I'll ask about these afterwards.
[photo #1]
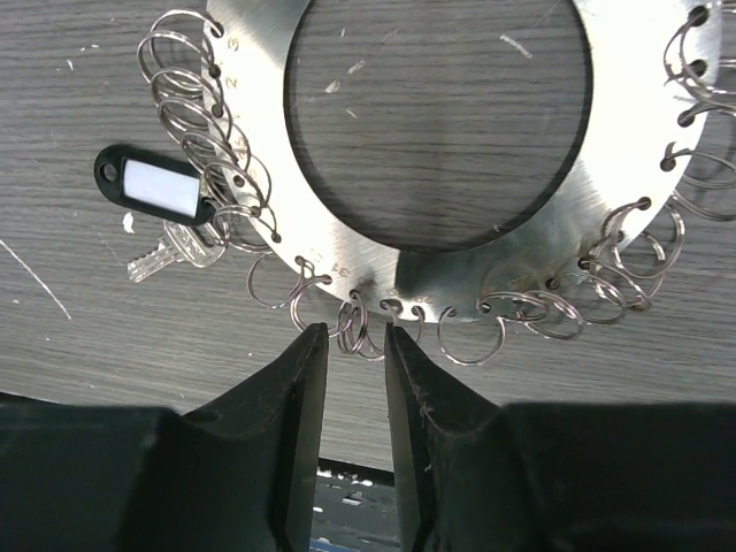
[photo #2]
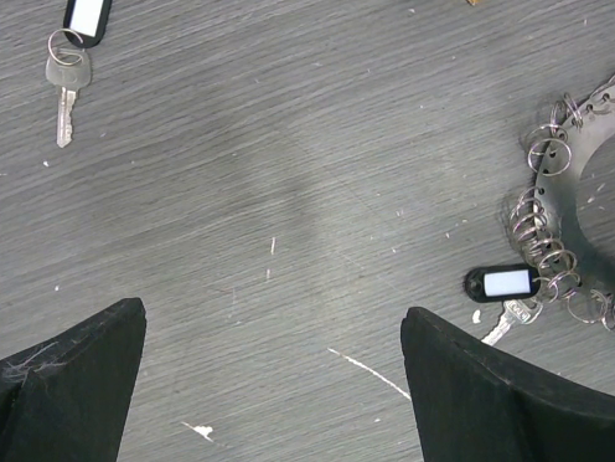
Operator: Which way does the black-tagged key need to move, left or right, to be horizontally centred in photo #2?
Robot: left
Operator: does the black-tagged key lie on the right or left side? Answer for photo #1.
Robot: left
